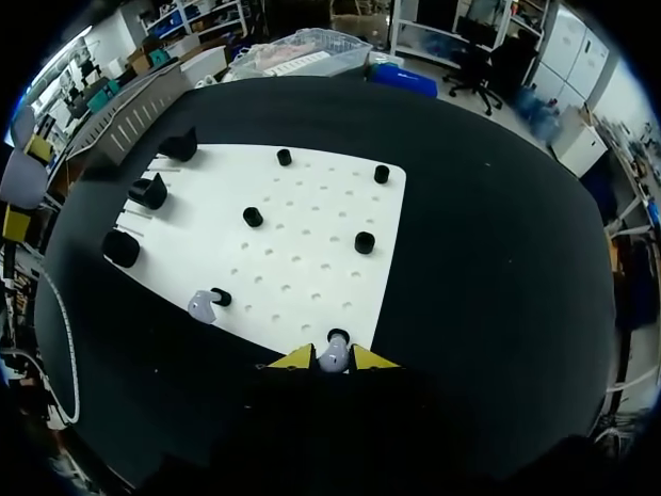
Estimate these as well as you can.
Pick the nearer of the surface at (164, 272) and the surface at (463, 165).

surface at (164, 272)

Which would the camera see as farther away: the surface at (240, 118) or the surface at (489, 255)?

surface at (240, 118)

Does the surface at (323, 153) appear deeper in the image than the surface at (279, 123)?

no

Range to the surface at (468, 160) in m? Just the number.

0.190

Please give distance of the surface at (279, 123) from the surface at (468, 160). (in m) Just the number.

0.207

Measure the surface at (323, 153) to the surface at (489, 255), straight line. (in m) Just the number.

0.163

